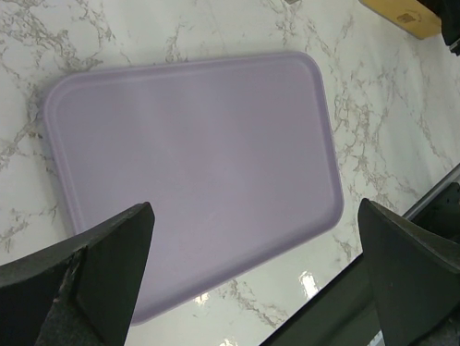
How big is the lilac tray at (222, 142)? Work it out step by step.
Real size: about 22.3 cm
Edge pixels: (177, 63), (216, 285)
Apparent size = sqrt((216 - 177)^2 + (285 - 63)^2) = 225 px
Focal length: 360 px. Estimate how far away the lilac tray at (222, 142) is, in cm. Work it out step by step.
Distance = focal length * real size / apparent size = 360 * 22.3 / 225 = 35.7 cm
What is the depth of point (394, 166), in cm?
55.3
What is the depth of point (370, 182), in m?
0.52
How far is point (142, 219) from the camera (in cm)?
13.6
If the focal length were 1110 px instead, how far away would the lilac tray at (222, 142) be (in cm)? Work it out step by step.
Distance = focal length * real size / apparent size = 1110 * 22.3 / 225 = 110.0 cm
